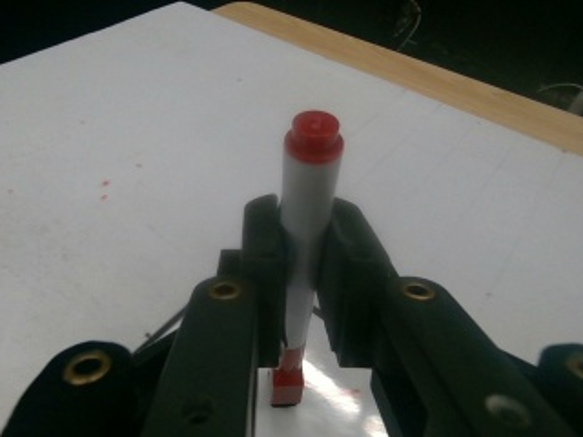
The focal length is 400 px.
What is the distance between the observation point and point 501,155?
0.277m

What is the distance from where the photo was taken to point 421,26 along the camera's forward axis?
5.343ft

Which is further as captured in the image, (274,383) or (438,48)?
(438,48)

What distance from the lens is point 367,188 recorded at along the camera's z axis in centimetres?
24.4

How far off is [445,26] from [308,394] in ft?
5.679

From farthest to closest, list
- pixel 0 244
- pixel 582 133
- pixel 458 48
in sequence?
pixel 458 48, pixel 582 133, pixel 0 244

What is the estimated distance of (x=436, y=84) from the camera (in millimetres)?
372

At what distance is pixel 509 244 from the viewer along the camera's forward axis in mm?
222

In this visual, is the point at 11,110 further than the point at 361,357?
Yes

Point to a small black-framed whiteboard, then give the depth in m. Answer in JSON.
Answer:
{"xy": [341, 401], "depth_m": 0.155}

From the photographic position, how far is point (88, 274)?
18.7 centimetres

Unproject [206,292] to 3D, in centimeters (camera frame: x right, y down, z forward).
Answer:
(-1.5, 1.3, 7.1)

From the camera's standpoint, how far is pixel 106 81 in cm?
30.8

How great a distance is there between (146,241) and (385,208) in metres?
0.135

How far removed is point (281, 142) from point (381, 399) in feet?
0.702

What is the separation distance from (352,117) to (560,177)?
0.460ft

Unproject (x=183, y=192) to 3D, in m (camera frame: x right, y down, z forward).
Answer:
(-0.064, -0.016, 0.230)

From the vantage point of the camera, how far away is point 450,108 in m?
0.314
